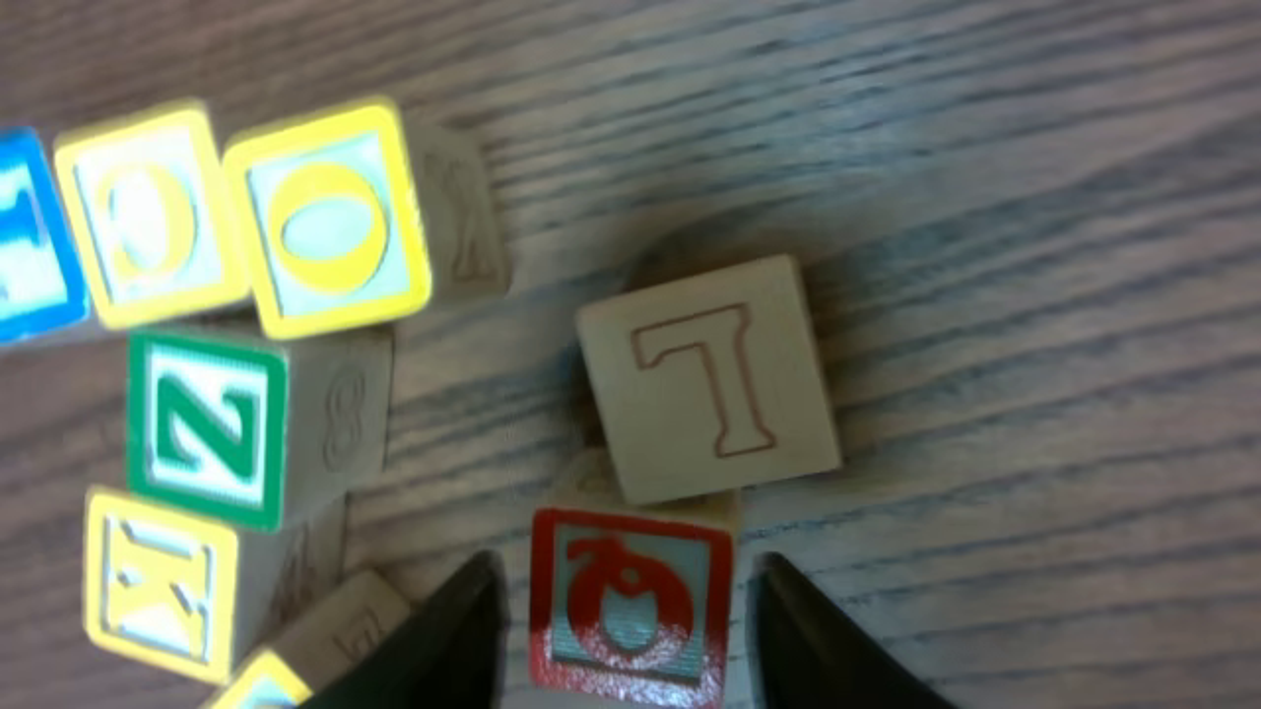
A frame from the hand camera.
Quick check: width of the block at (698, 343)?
Just about 3.0 cm.
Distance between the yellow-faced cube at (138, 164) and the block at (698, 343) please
That's roughly 9.1 cm.
